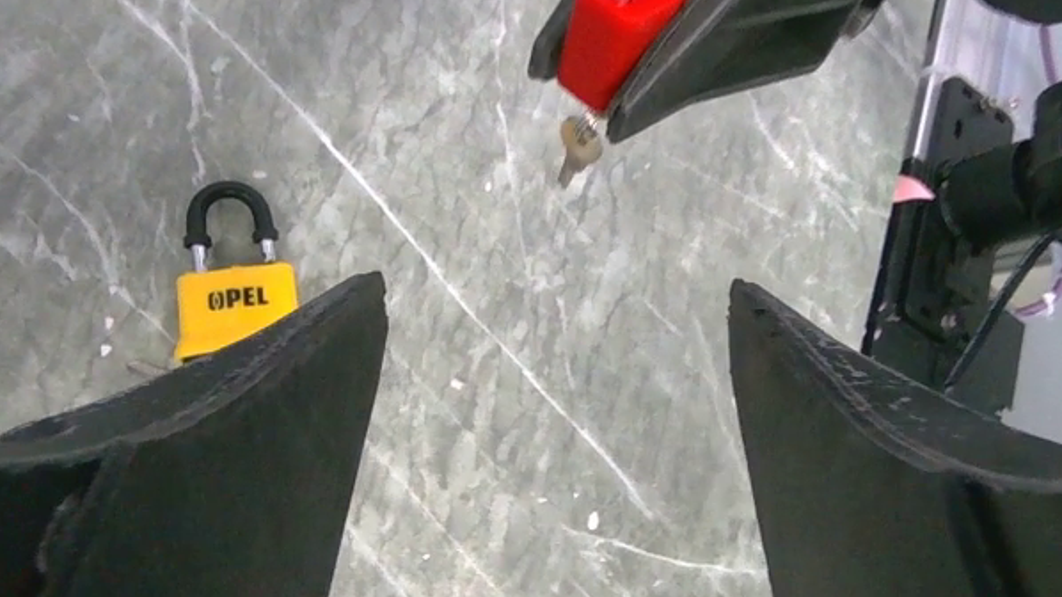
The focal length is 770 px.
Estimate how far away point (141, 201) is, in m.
0.322
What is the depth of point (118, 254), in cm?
31.4
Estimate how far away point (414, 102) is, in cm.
38.7
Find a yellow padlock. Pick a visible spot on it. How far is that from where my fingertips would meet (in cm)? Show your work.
Where the fingertips would meet: at (556, 294), depth ≈ 14.9 cm
Yellow padlock: at (237, 297), depth ≈ 30.4 cm
Ahead = object depth − fingertip depth = 30.4 − 14.9 = 15.5 cm
Right of the fingertips ≈ -13.4 cm
Down from the fingertips ≈ 2.0 cm
Distance = √(ahead² + right² + down²) = √(15.5² + (-13.4)² + 2.0²) = 20.6 cm
